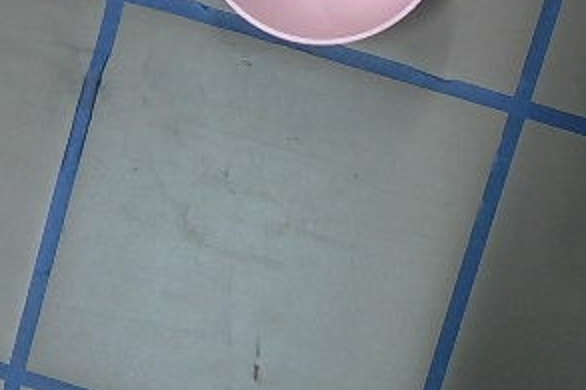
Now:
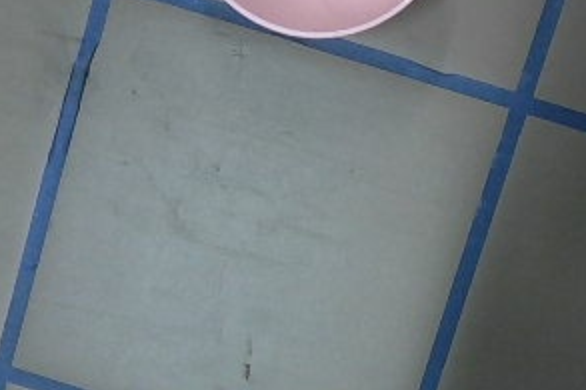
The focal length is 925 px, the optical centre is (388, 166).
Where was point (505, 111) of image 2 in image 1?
[503, 115]
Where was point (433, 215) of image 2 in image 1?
[435, 216]
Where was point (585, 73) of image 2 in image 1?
[581, 77]
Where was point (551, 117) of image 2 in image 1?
[548, 120]
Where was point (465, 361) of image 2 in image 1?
[468, 359]
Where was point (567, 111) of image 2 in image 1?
[564, 114]
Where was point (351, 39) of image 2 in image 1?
[354, 46]
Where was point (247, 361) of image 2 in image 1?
[255, 362]
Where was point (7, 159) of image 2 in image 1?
[20, 166]
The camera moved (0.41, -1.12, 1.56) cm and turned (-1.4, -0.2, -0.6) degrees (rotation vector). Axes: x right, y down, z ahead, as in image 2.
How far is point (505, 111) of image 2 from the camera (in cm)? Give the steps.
In image 1: (503, 115)
Lens distortion: small
With the camera's turn undone = (503, 115) rotated by (1.4, 0.2, 0.6) degrees = (507, 93)
Parallax in y = 93 - 111 = -18 px
Pixels from centre = 93 - 166 = -73 px
Depth = (focal length * move down - pixels from centre * move ahead) / parallax = (925 * (-1.12) - (-73) * 1.56) / (-18) = (-1036 - (-113.88)) / (-18) = -922.12 / (-18) = 51.2 cm
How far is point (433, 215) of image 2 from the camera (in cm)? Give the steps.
In image 1: (435, 216)
Lens distortion: small
With the camera's turn undone = (435, 216) rotated by (1.4, 0.2, 0.6) degrees = (438, 194)
Parallax in y = 194 - 215 = -21 px
Pixels from centre = 194 - 166 = 28 px
Depth = (focal length * move down - pixels from centre * move ahead) / parallax = (925 * (-1.12) - 28 * 1.56) / (-21) = (-1036 - 43.68) / (-21) = -1079.68 / (-21) = 51.4 cm
